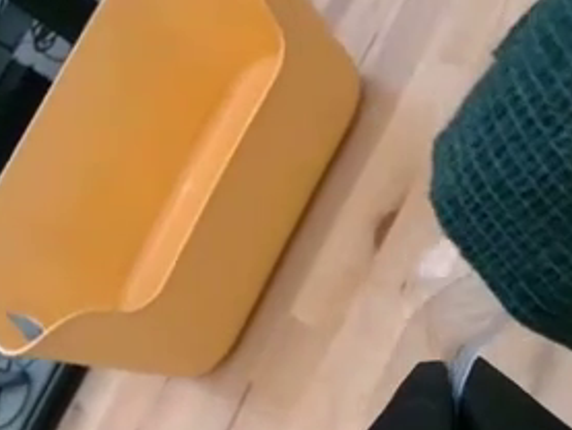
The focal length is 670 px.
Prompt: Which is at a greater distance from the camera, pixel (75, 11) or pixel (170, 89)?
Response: pixel (75, 11)

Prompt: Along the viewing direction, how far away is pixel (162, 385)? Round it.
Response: around 18 inches

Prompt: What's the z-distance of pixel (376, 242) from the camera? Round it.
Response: around 15 inches

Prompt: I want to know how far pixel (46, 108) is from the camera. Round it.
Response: around 19 inches

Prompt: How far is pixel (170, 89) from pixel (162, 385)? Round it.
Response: around 9 inches

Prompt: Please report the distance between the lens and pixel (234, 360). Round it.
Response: around 17 inches

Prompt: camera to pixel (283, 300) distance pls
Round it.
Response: around 16 inches

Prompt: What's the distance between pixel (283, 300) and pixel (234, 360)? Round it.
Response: around 2 inches

